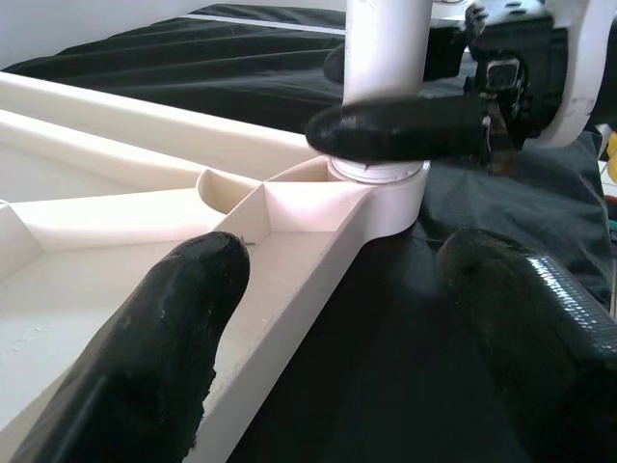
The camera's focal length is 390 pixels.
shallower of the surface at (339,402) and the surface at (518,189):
The surface at (339,402).
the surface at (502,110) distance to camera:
6 inches.
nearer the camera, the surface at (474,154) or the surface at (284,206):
The surface at (474,154).
